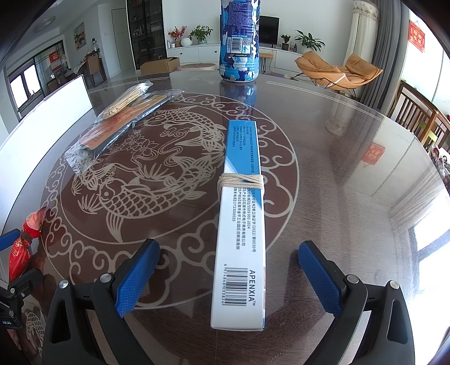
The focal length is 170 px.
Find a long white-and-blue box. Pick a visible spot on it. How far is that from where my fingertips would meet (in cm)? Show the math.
Where the fingertips would meet: at (229, 240), depth ≈ 12.9 cm
Long white-and-blue box: at (242, 225), depth ≈ 8.2 cm
Forward = object depth - fingertip depth = 8.2 - 12.9 = -4.7 cm
Right of the fingertips ≈ 0.6 cm
Down from the fingertips ≈ -2.1 cm
Distance = √(forward² + right² + down²) = √((-4.7)² + 0.6² + (-2.1)²) = 5.2 cm
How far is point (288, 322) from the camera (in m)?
0.08
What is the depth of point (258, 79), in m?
0.34
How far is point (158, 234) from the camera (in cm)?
12.2
